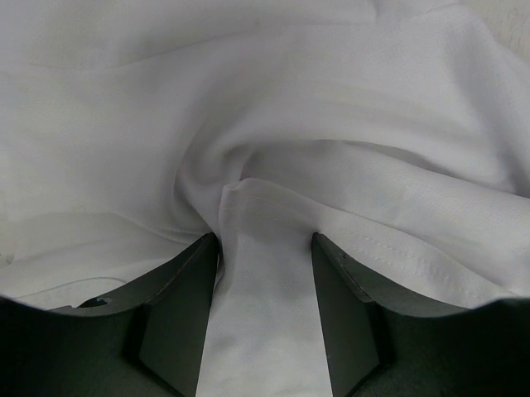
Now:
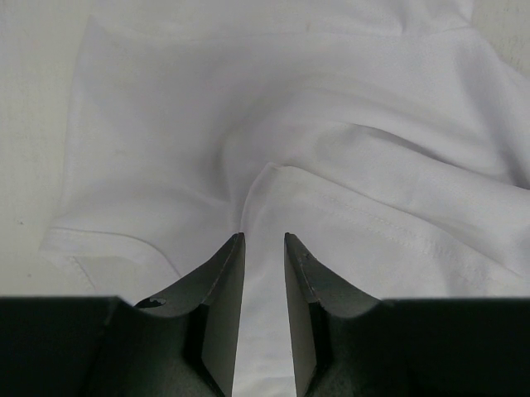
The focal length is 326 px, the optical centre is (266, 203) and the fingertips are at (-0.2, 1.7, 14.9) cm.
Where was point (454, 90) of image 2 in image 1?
[443, 83]
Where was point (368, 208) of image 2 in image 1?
[350, 227]
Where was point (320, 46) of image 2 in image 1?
[277, 41]
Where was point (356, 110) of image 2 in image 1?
[328, 116]
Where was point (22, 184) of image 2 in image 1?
out of view
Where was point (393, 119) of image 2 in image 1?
[373, 124]
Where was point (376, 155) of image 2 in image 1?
[354, 168]
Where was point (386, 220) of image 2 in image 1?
[371, 238]
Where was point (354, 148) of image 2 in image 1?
[329, 160]
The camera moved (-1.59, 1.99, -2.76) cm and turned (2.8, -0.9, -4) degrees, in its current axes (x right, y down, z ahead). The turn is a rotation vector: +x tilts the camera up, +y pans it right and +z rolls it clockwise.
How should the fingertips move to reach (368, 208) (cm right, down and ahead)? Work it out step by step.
In image 1: (350, 227)
Lens distortion: small
With the camera's turn undone = (350, 227) rotated by (-2.8, 0.9, 4) degrees = (353, 249)
Disparity in y = 249 - 208 = 41 px
Pixels from centre = 249 - 203 = 46 px
Depth = (focal length * move down - pixels from centre * move ahead) / disparity = (326 * 1.99 - 46 * (-2.76)) / 41 = (648.74 - (-126.96)) / 41 = 775.7 / 41 = 18.9 cm
Right of the camera = (x - centre x) * depth / focal length = (368 - 266) * 18.9 / 326 = 5.9 cm
Down from the camera = (y - centre y) * depth / focal length = (208 - 203) * 18.9 / 326 = 0.3 cm
Offset = (right, down, depth) - fingertips = (5.9, 0.3, 18.9) - (-0.2, 1.7, 14.9) = (6.1, -1.4, 4.0) cm
Would the fingertips close on that exact spot? no
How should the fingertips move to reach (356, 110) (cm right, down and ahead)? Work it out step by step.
In image 1: (328, 116)
Lens distortion: small
With the camera's turn undone = (328, 116) rotated by (-2.8, 0.9, 4) degrees = (338, 137)
Disparity in y = 137 - 110 = 27 px
Pixels from centre = 137 - 203 = -66 px
Depth = (focal length * move down - pixels from centre * move ahead) / disparity = (326 * 1.99 - (-66) * (-2.76)) / 27 = (648.74 - 182.16) / 27 = 466.58 / 27 = 17.3 cm
Right of the camera = (x - centre x) * depth / focal length = (356 - 266) * 17.3 / 326 = 4.8 cm
Down from the camera = (y - centre y) * depth / focal length = (110 - 203) * 17.3 / 326 = -4.9 cm
Offset = (right, down, depth) - fingertips = (4.8, -4.9, 17.3) - (-0.2, 1.7, 14.9) = (5.0, -6.6, 2.4) cm
Would the fingertips close on that exact spot? no
